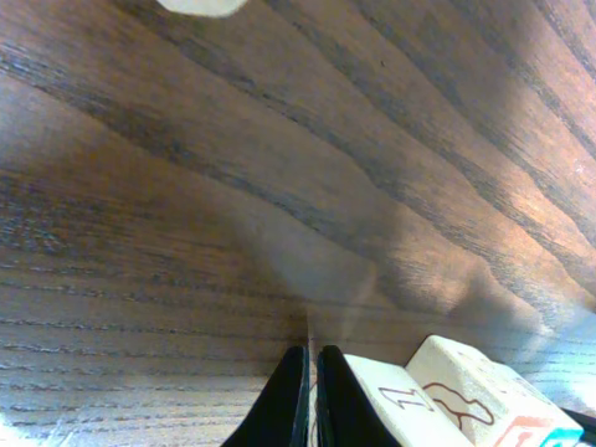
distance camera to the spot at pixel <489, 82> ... 3.4 inches
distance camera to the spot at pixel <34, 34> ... 2.0 inches
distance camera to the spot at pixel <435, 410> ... 4.0 inches
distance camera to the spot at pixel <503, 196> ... 4.2 inches
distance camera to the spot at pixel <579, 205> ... 5.0 inches
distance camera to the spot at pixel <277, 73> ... 2.6 inches
